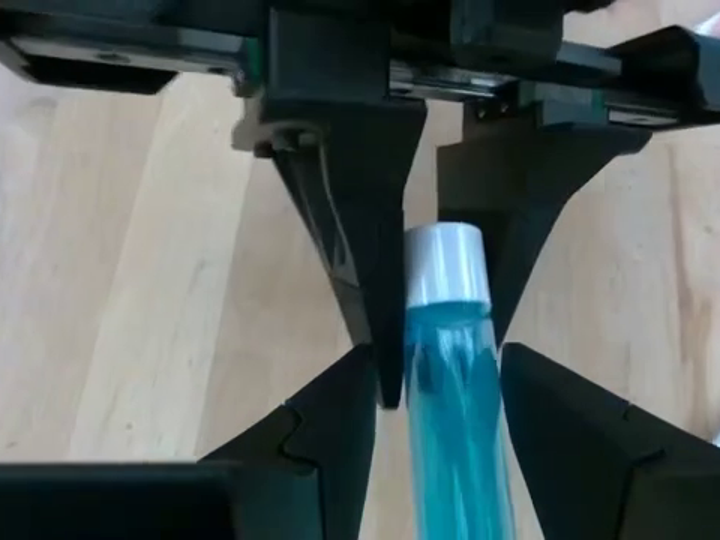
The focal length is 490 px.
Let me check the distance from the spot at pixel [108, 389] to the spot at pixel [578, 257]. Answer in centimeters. About 19.3 cm, straight-line.
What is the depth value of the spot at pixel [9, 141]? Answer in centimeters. Its depth is about 22.2 cm.
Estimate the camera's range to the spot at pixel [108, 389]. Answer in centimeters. About 18.9 cm from the camera.
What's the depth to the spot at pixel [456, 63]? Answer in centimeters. The spot at pixel [456, 63] sits about 10.2 cm away.
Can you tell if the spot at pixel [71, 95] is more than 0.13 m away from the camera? Yes
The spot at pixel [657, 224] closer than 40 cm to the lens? Yes
